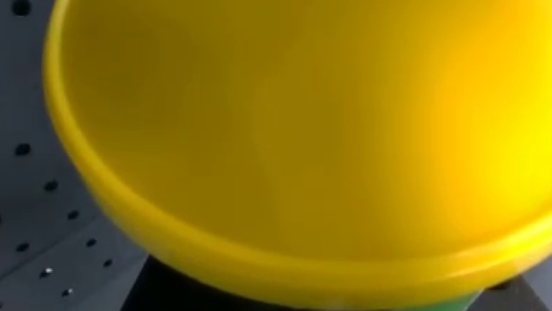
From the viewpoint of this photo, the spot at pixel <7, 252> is 215 mm away.
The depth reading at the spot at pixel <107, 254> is 255 mm.
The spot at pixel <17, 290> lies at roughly 227 mm from the camera.
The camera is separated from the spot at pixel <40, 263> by 229 mm.
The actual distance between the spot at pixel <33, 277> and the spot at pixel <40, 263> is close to 9 mm.
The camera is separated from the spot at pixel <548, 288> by 229 mm.
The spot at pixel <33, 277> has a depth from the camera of 230 mm.
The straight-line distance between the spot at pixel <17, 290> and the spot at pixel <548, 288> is 270 mm.
